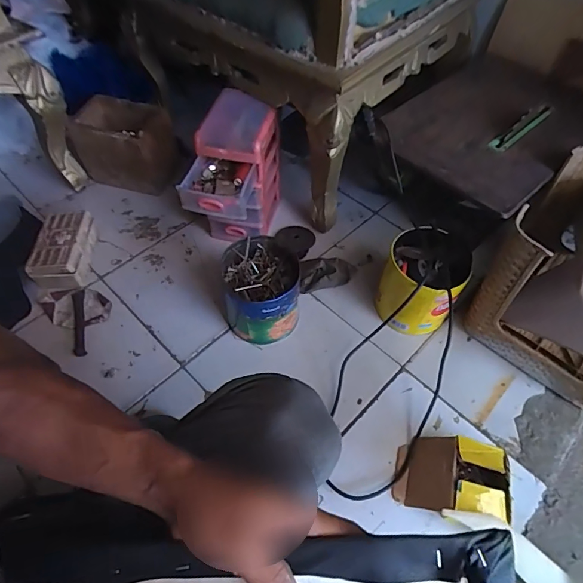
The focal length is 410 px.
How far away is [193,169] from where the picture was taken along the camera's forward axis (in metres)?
0.78

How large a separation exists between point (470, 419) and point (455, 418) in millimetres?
31

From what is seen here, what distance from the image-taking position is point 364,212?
3.330 ft

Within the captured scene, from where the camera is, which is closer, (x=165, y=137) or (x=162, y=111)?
(x=162, y=111)

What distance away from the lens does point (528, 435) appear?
2.322 feet

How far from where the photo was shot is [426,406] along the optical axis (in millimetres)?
731

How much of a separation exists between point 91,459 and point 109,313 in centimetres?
54.9

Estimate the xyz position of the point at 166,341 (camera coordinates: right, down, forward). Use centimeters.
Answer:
(-24.3, 9.7, 79.2)

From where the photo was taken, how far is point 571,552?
2.043ft

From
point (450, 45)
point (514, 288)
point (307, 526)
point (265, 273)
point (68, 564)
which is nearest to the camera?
point (307, 526)

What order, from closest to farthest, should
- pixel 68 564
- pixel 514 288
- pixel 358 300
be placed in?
pixel 68 564 < pixel 514 288 < pixel 358 300

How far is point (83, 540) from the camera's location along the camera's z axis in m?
0.33

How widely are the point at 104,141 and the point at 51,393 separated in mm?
730

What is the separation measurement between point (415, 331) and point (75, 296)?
2.258 feet

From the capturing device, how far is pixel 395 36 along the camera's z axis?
75.4cm

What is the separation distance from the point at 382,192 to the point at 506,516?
741 millimetres

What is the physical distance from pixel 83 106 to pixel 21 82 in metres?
0.21

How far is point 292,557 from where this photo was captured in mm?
280

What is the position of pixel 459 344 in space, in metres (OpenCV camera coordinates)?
(0.331, 0.104, 0.804)

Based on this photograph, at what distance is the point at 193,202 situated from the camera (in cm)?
74.1

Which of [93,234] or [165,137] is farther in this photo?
[165,137]

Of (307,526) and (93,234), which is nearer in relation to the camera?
(307,526)

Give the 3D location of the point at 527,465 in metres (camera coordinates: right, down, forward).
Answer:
(0.392, 0.289, 0.679)
